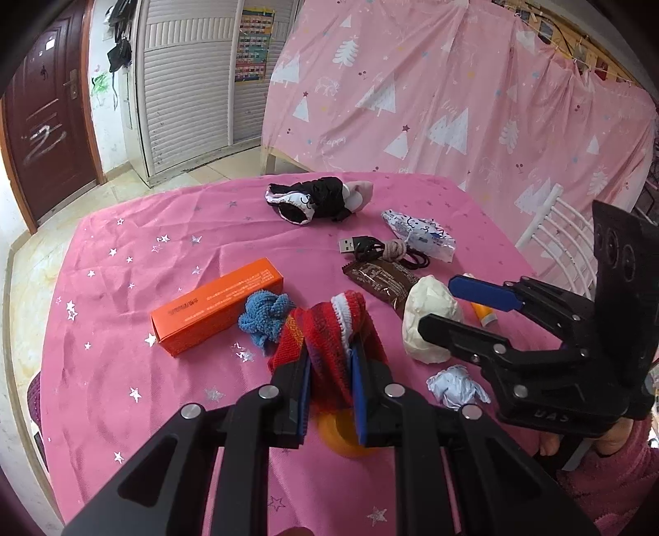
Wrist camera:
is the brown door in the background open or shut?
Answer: shut
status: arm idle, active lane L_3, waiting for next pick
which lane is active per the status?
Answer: The active lane is L_3.
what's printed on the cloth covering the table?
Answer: It has a scattered pattern of silvery stars.
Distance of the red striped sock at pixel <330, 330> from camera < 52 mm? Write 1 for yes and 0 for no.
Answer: 0
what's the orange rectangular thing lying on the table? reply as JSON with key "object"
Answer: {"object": "box"}
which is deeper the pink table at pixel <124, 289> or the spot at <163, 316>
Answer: the pink table at pixel <124, 289>
